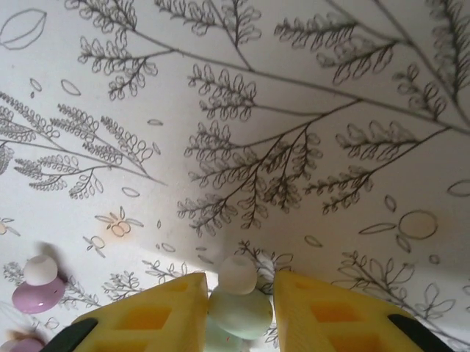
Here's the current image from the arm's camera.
**Question:** Turn this picture upside down. Is the pink bud near (37, 288) then on the right or left of the cyan bud near (241, 312)?
(A) right (B) left
**Answer:** (A) right

**Question:** Which side edge of the image is the pink bud near (37, 288) not nearer to than the cyan bud near (241, 312), right or left?
(A) right (B) left
**Answer:** (A) right

